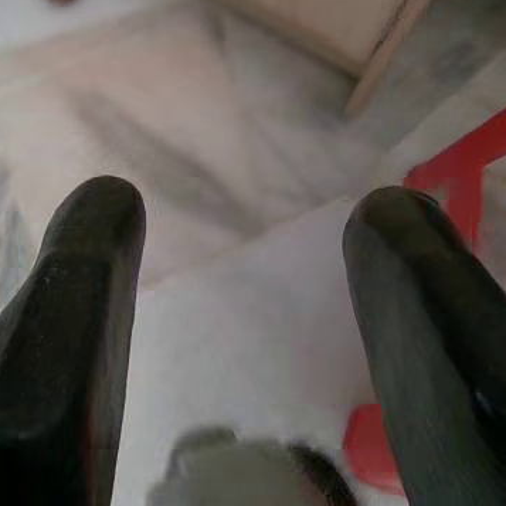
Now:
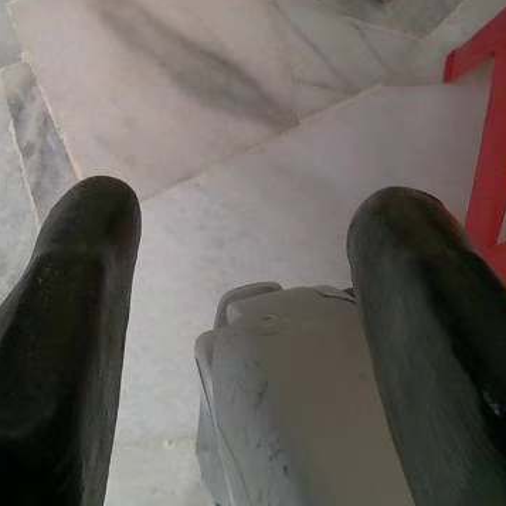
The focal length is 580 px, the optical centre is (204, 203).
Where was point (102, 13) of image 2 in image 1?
[80, 112]
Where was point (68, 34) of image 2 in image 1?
[45, 131]
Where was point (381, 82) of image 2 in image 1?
[345, 195]
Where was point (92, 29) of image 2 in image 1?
[69, 127]
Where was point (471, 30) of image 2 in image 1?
[429, 150]
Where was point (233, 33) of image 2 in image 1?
[205, 139]
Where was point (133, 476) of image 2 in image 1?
out of view
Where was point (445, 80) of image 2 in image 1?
hidden
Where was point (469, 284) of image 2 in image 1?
on the gripper
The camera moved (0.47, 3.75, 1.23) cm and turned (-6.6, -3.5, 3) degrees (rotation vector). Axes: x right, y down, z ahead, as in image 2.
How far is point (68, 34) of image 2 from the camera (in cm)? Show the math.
Match in image 1: (45, 131)
Lens distortion: small
Corrected for the turn = (45, 131) rotated by (6.6, 3.5, -3) degrees = (74, 71)
Shift in y = 71 − 34 = 37 px
Pixels from centre = 71 − 203 = -132 px
Depth = (focal length × move down − pixels from centre × move ahead) ÷ shift = (580 × 3.75 − (-132) × 1.23) ÷ 37 = (2175 − (-162.36)) ÷ 37 = 2337.36 ÷ 37 = 63.2 cm
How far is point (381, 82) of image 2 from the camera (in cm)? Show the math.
Match in image 1: (345, 195)
Lens distortion: small
Corrected for the turn = (345, 195) rotated by (6.6, 3.5, -3) degrees = (382, 119)
Shift in y = 119 − 82 = 37 px
Pixels from centre = 119 − 203 = -84 px
Depth = (focal length × move down − pixels from centre × move ahead) ÷ shift = (580 × 3.75 − (-84) × 1.23) ÷ 37 = (2175 − (-103.32)) ÷ 37 = 2278.32 ÷ 37 = 61.6 cm
